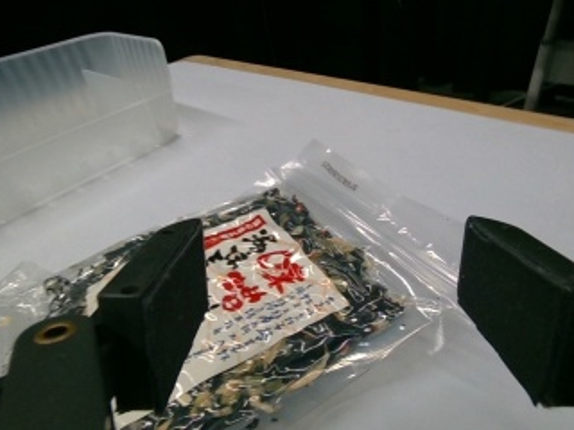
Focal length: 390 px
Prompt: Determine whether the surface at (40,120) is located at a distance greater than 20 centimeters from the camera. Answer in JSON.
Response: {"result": true}

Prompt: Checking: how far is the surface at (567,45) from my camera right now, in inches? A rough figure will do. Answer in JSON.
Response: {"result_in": 53}

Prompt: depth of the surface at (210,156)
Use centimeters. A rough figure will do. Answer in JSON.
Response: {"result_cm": 37}

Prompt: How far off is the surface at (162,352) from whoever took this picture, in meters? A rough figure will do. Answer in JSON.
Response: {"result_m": 0.07}

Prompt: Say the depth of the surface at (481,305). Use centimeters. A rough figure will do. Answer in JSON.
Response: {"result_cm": 9}

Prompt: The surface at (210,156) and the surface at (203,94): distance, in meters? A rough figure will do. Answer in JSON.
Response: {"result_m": 0.18}

